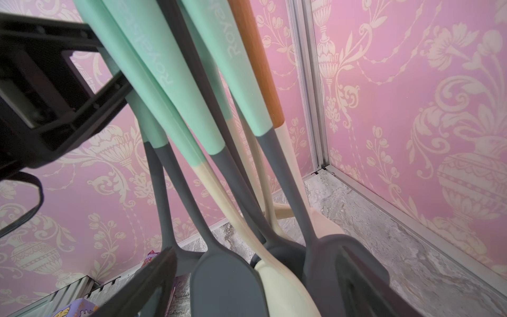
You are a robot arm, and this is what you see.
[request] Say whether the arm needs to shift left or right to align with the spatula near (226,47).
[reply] left
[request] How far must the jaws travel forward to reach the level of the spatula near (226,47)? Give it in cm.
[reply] 2.5
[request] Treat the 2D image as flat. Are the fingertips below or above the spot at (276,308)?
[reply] above
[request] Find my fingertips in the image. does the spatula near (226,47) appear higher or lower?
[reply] higher
